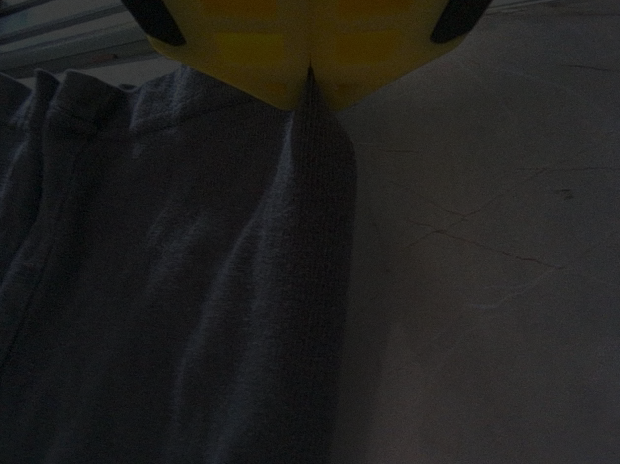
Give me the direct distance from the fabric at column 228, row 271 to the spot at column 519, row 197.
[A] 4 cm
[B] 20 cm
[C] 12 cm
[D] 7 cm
D
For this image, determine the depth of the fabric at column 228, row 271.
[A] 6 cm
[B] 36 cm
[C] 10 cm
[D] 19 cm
C
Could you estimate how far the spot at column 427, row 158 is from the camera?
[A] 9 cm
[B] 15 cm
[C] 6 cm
A
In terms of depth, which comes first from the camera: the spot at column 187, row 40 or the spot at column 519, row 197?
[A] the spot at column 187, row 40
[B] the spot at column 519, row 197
A
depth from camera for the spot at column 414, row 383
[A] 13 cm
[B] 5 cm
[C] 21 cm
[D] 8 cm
D
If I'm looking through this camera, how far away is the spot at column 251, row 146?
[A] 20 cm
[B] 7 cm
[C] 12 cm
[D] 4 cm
C
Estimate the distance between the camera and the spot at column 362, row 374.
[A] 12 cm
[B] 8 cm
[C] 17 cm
B
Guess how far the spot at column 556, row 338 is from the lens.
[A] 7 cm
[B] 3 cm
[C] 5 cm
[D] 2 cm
A
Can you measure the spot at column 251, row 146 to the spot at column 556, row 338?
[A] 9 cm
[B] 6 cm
A
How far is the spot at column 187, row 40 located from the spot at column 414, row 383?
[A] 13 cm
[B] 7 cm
B
